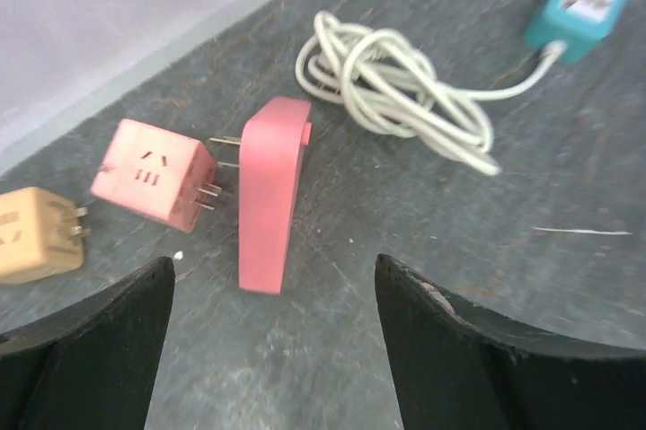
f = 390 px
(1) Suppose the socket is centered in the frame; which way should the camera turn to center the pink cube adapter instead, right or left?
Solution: Left.
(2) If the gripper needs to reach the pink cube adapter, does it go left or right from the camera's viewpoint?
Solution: Left.
